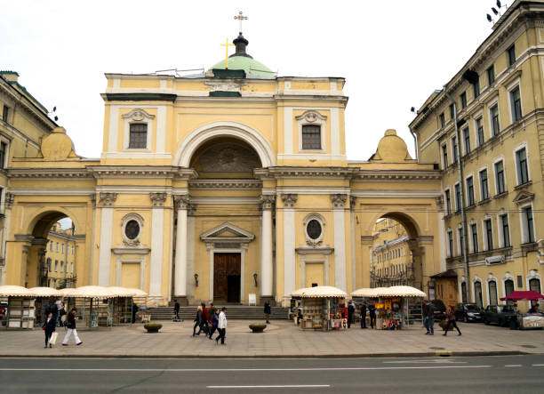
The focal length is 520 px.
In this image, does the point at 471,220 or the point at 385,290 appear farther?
the point at 471,220

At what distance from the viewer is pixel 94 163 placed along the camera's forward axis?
39344 millimetres

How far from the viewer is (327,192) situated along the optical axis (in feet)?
124

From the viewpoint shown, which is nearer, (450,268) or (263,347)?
(263,347)

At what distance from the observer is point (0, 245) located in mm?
37875

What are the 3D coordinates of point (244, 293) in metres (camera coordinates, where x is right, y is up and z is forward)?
(-2.17, -7.52, 40.56)

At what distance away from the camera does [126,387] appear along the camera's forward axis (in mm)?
11234

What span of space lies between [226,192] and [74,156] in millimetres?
11918

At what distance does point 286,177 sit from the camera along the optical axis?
37.5 m

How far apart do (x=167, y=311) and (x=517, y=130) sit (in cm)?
2412

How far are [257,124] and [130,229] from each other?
39.4 ft

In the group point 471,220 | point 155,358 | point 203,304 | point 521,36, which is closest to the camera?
point 155,358

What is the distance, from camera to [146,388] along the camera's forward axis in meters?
11.1

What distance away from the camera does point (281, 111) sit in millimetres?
38594

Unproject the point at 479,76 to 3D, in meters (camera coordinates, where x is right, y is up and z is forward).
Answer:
(13.53, 7.82, 34.09)

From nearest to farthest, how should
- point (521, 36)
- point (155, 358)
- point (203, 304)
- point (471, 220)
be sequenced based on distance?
point (155, 358) → point (203, 304) → point (521, 36) → point (471, 220)

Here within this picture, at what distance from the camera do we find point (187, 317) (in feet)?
113

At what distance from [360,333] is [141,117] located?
22.3 m

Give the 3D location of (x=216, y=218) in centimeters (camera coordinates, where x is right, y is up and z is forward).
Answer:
(-441, -169, 4150)

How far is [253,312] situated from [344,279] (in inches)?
266

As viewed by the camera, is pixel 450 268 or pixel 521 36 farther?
pixel 450 268

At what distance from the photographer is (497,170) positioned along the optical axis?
31984 millimetres

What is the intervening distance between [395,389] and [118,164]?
3042 centimetres
